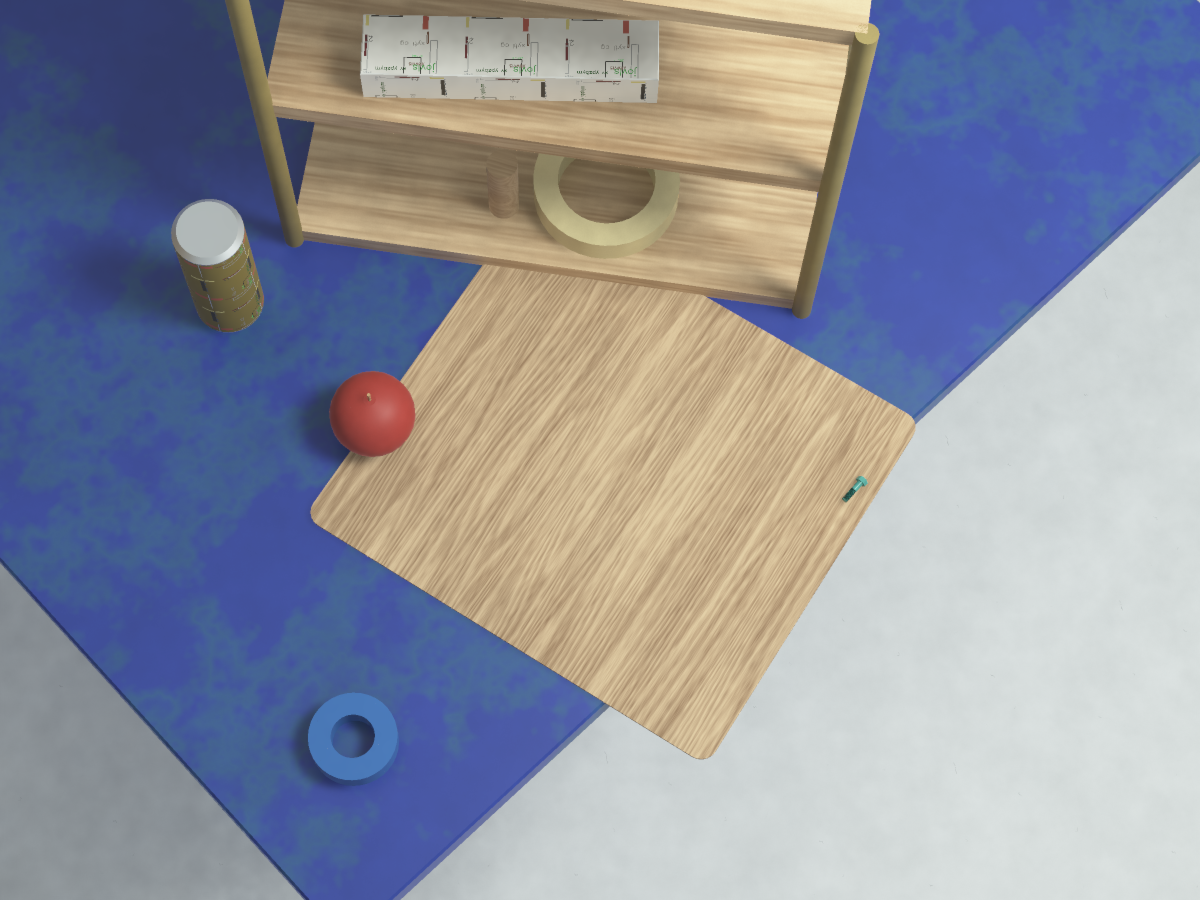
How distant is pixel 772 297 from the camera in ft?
6.15

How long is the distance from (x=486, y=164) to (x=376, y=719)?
42.5 cm

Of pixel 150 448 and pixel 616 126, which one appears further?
pixel 150 448

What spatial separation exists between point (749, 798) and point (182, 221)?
3.232 feet

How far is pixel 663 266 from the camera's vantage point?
188.0cm

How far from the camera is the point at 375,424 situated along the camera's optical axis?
1788 mm

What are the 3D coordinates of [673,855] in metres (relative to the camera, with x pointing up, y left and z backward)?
(-0.409, -0.074, -2.438)

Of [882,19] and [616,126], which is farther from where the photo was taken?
[882,19]

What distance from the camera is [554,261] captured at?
1.88 metres

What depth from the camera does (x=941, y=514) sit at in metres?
2.57

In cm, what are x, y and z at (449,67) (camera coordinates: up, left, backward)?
(26.3, 10.4, -166.6)

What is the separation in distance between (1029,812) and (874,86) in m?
0.86

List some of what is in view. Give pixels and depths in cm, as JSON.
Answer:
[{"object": "can", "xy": [218, 265], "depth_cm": 175.5}]

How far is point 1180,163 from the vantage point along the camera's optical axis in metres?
1.94

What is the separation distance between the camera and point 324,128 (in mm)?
1916

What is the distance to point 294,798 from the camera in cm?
174.9

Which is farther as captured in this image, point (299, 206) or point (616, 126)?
point (299, 206)

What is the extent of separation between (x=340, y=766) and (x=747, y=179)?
51.0 cm
